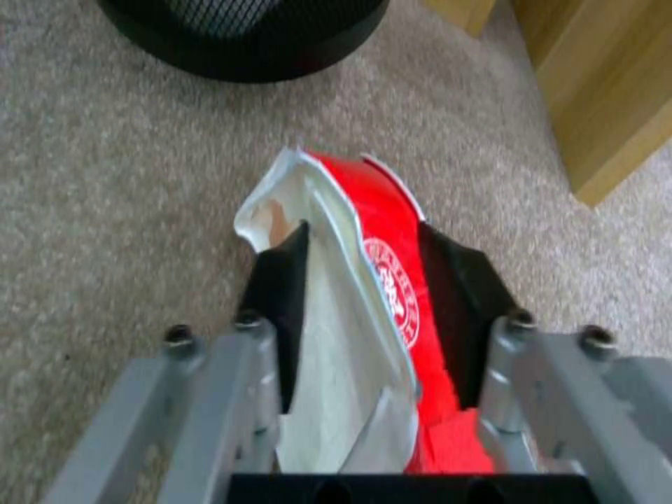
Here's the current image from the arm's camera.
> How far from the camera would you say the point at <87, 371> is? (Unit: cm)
approximately 12.9 centimetres
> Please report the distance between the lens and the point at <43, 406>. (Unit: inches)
approximately 4.7 inches
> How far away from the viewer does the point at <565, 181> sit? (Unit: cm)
approximately 32.3 centimetres
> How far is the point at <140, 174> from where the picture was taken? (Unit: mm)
approximately 172 millimetres
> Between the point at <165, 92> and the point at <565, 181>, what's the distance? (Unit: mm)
approximately 344 millimetres
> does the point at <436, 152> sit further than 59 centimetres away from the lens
no
